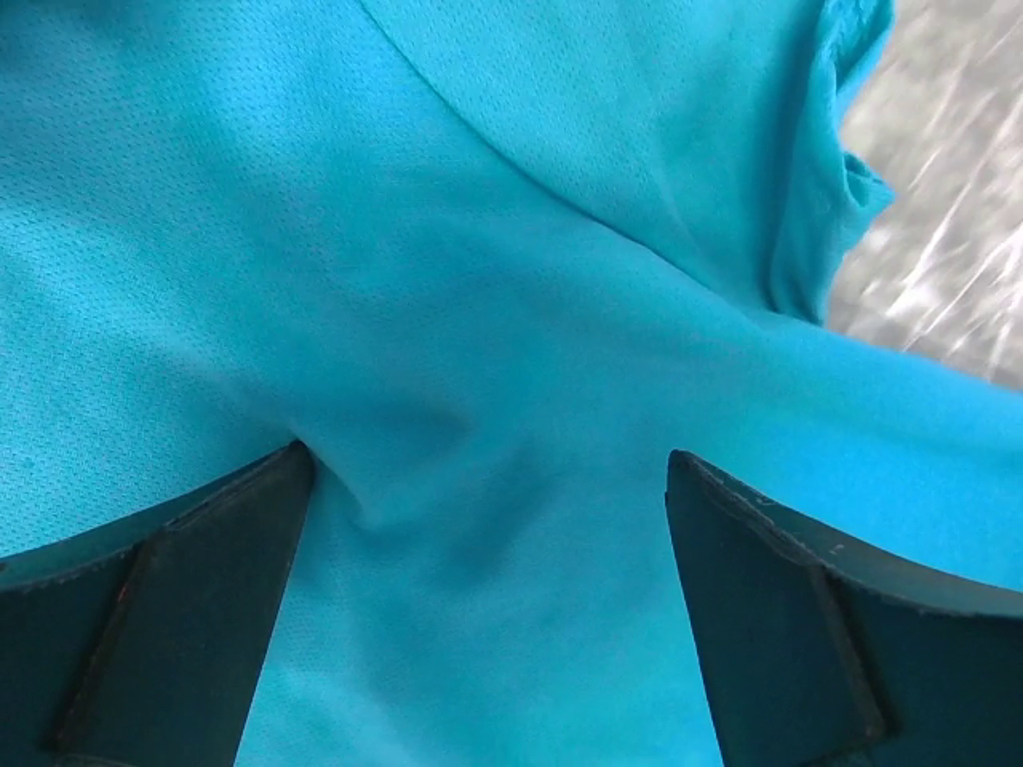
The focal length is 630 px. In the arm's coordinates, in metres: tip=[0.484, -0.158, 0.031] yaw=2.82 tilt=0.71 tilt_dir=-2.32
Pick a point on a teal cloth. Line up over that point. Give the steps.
Teal cloth: at (502, 251)
Going straight down, the gripper lands at: (474, 449)
Offset right in the image ~ 0.007 m
Offset up in the image ~ 0.049 m
Image right, in the arm's axes = (cos(yaw), sin(yaw)) = (cos(2.82), sin(2.82)) = (-0.949, 0.316)
Image up, in the arm's axes = (-sin(yaw), cos(yaw)) = (-0.316, -0.949)
Move = offset right * image right + offset up * image up = 0.007 * (-0.949, 0.316) + 0.049 * (-0.316, -0.949) = (-0.022, -0.044) m
Target = tip + move = (0.484, -0.158) + (-0.022, -0.044) = (0.462, -0.202) m
Distance to move = sqrt((-0.022)**2 + (-0.044)**2) = 0.049 m
Lined up to begin with (within 0.02 m)? 0.049 >= 0.02, so no
